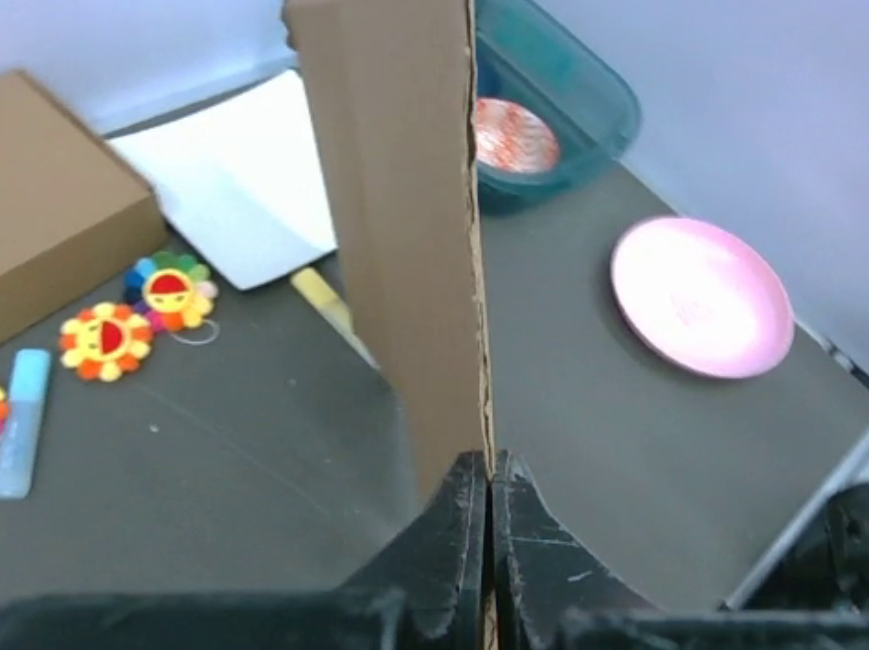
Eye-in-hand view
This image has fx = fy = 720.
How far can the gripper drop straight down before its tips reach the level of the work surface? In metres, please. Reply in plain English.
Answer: The tool tip's height over the work surface is 0.422 meters.
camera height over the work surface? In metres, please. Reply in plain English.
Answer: The camera is 0.558 meters above the work surface.
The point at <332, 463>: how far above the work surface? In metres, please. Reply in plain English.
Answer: Measured up from the work surface, the point at <332, 463> is at 0.000 meters.
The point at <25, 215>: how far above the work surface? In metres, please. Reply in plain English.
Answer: Measured up from the work surface, the point at <25, 215> is at 0.053 meters.
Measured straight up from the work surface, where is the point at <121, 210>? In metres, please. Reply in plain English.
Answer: Relative to the work surface, the height of the point at <121, 210> is 0.051 meters.
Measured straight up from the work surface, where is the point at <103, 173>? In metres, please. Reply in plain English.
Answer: The point at <103, 173> is 0.051 meters above the work surface.
